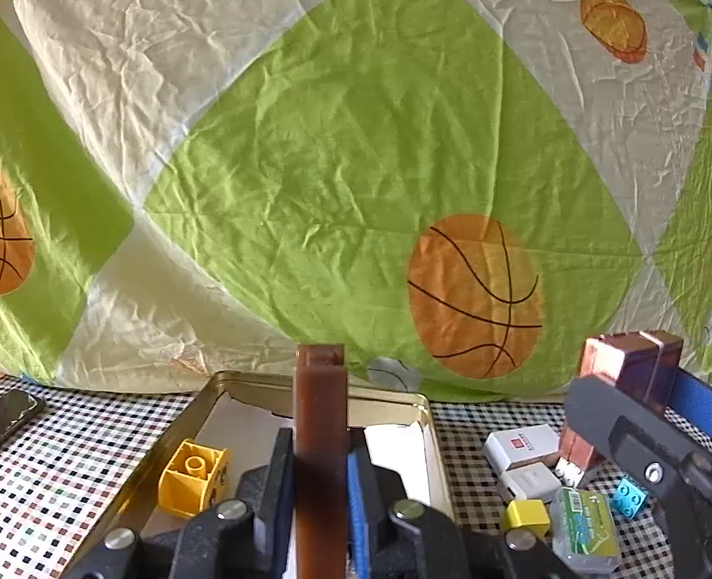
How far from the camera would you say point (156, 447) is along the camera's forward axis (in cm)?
20.2

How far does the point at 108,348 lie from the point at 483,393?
0.412m

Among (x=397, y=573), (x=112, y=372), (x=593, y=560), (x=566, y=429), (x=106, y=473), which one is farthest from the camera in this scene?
(x=112, y=372)

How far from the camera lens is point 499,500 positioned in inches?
9.73

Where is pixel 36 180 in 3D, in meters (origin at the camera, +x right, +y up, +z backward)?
(-0.302, 0.123, -0.245)

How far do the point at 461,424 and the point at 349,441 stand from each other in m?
0.290

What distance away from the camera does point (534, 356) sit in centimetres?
35.0

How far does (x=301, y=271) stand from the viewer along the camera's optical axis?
0.999 ft

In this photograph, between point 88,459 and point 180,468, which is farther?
point 88,459

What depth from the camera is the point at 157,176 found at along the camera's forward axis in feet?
0.876

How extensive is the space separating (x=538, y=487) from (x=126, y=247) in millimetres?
429

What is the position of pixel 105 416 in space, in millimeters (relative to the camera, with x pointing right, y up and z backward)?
(-250, -119, -287)

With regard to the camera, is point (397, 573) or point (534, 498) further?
point (534, 498)

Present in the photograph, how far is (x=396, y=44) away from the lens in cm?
26.1

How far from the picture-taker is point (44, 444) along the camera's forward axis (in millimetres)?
222

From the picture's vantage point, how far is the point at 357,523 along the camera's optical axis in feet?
0.235

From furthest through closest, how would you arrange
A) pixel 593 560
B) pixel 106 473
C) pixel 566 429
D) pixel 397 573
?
1. pixel 106 473
2. pixel 593 560
3. pixel 566 429
4. pixel 397 573

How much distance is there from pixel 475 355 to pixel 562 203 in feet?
0.577

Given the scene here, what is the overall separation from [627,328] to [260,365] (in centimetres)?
43.7

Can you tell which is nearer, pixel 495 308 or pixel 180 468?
pixel 180 468

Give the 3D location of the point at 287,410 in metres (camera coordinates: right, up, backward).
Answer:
(-0.063, -0.112, -0.324)

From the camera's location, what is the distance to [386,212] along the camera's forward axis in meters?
0.296

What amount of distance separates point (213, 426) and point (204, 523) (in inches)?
9.81
